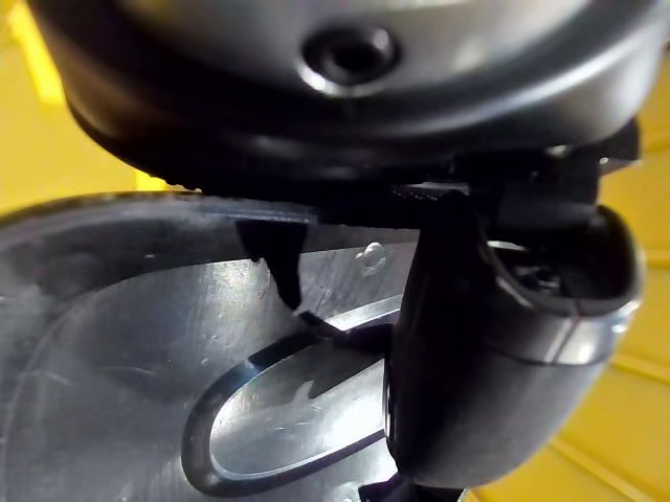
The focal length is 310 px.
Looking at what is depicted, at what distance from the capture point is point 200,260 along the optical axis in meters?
0.069

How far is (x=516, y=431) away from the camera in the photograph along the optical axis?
5.8 cm

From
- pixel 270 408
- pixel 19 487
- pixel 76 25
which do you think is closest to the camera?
pixel 76 25

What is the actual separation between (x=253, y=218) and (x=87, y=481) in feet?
0.259

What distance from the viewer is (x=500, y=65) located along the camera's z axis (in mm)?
43

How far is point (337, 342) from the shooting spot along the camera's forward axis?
0.338 feet

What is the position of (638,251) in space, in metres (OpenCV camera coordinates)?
(0.046, -0.003, 0.049)

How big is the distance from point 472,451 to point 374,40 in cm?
7.4

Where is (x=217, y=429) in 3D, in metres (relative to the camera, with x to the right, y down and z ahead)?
(-0.040, 0.050, 0.095)

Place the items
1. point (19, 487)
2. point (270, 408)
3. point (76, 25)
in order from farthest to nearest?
1. point (270, 408)
2. point (19, 487)
3. point (76, 25)

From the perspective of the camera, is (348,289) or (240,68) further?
(348,289)

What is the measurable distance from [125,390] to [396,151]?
0.083 metres

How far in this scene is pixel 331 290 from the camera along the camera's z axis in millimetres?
92

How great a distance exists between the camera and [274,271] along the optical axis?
0.079 metres

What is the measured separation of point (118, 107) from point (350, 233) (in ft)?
0.172

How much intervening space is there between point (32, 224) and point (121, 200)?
1.4 cm

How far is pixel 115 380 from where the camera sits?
0.074m

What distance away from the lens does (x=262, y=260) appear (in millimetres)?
76

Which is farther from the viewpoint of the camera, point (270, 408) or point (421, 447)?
point (270, 408)

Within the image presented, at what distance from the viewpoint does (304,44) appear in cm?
4.2

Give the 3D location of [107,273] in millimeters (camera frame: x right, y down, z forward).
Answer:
(-49, 1, 62)

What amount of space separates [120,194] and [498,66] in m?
0.067
